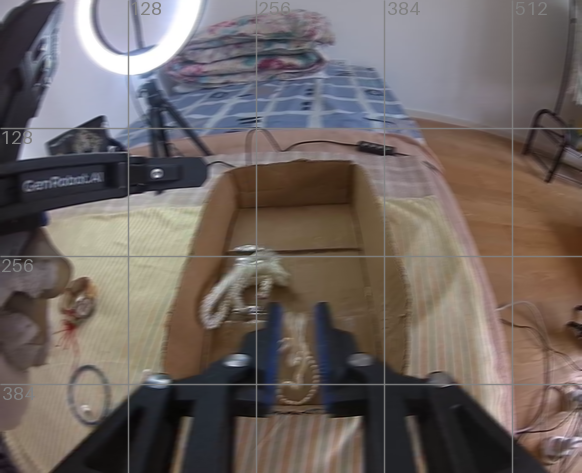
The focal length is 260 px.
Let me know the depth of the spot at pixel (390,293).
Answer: Roughly 20.1 cm.
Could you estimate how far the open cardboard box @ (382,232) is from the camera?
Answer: Roughly 22.7 cm.
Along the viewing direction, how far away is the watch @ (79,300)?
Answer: Roughly 23.4 cm.
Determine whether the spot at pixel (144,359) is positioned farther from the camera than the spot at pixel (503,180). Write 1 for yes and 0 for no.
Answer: 0
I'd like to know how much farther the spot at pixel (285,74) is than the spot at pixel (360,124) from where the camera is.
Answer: Roughly 37.8 cm.
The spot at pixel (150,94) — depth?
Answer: Roughly 35.1 cm.
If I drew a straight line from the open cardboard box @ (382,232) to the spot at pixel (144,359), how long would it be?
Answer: Roughly 26.4 cm.
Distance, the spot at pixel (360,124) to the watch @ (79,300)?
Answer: Roughly 64.3 cm.
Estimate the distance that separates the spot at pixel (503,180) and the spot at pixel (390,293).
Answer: Roughly 122.2 cm.
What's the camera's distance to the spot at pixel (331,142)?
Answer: Roughly 47.2 cm.
